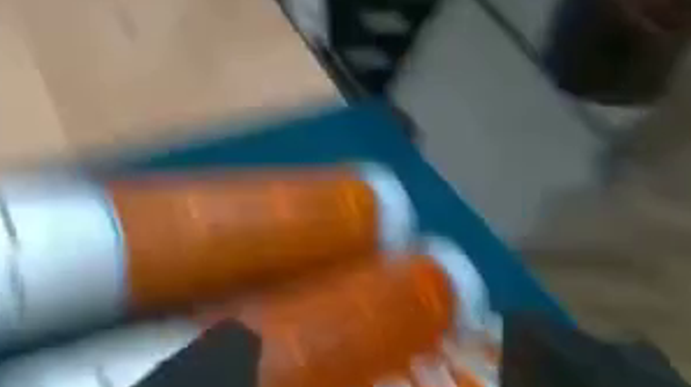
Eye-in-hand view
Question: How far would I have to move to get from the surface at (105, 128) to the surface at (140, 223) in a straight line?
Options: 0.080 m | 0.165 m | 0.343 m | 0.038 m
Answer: 0.165 m

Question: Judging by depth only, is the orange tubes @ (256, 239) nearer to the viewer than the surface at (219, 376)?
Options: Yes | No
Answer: No

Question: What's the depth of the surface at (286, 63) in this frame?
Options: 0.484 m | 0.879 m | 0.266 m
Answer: 0.484 m

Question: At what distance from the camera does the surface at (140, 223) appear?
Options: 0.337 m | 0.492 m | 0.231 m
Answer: 0.231 m

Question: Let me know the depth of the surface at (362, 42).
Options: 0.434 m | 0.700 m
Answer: 0.700 m

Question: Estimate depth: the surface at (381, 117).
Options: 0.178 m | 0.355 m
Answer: 0.355 m

